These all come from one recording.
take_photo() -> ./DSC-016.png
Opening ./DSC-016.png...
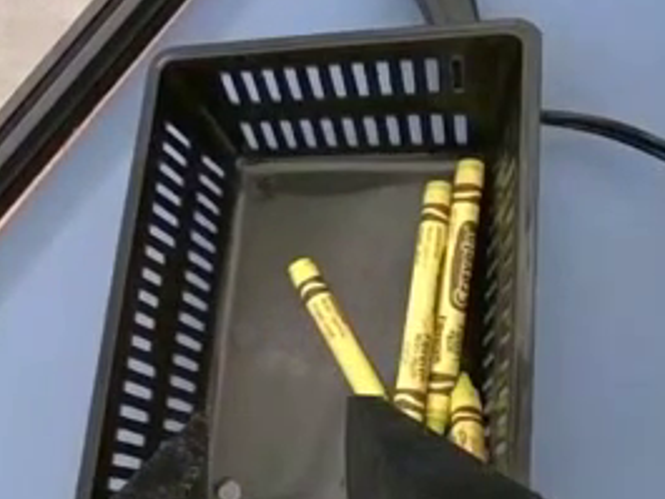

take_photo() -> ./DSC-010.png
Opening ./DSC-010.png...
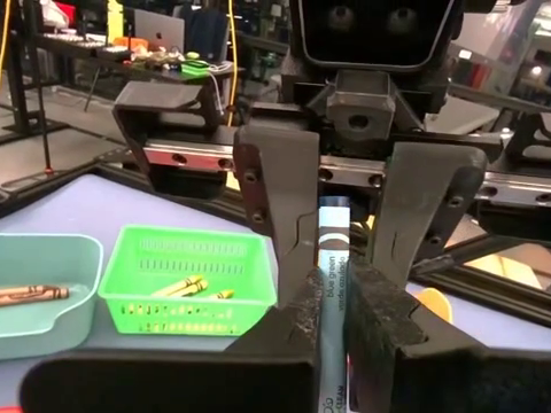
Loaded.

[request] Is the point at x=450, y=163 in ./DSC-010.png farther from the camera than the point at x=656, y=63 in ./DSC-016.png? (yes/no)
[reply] no
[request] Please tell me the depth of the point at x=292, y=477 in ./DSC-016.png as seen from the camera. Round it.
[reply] 0.25 meters
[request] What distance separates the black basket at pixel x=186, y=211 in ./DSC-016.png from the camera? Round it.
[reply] 0.26 meters
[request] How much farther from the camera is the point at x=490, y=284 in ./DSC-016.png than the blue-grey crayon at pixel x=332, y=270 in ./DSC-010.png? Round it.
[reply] 0.15 meters
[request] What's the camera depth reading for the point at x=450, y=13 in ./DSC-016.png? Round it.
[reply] 0.27 meters
